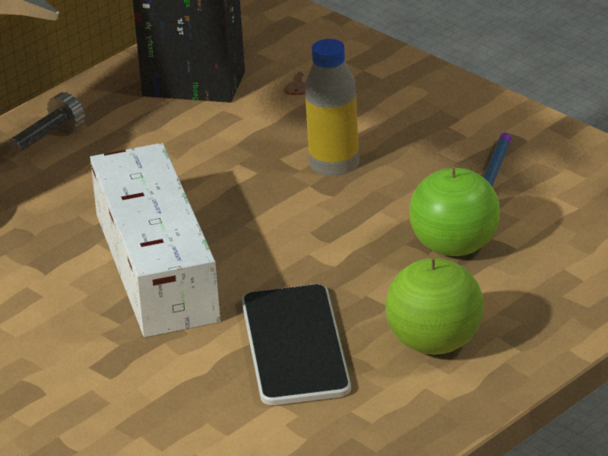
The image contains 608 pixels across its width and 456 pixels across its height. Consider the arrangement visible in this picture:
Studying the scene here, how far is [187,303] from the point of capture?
94.27 inches

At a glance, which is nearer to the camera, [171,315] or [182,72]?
[171,315]

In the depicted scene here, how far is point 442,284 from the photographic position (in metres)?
2.318

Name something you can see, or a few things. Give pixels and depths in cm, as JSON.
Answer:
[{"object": "box", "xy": [155, 240], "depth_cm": 240.8}, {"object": "phone", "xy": [296, 345], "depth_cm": 236.8}]

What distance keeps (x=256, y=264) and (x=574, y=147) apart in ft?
1.123

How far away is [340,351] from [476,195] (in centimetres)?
19.6

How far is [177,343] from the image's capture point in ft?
7.849

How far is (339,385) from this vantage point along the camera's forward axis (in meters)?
2.318

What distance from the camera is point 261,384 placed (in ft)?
7.627

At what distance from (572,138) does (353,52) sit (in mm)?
271

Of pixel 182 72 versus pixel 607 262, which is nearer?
pixel 607 262

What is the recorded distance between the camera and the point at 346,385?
2.318 m

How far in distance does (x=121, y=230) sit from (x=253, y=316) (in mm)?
138

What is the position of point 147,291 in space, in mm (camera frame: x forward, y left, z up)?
(2376, 134, -54)

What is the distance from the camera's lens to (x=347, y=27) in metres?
2.823

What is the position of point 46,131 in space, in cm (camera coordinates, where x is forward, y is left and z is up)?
(265.3, 24.5, 9.2)

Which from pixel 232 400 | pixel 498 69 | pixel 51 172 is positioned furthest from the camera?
pixel 498 69

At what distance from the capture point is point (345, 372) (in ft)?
7.655
